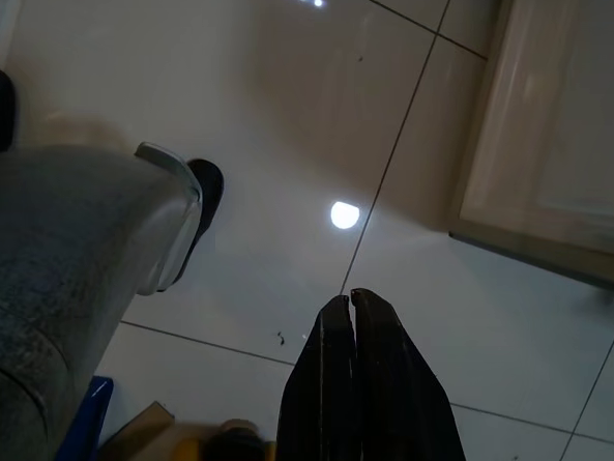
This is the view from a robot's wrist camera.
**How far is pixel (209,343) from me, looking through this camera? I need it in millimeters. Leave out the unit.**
671

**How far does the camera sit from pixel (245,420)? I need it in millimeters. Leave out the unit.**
700

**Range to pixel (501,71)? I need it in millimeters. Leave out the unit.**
568

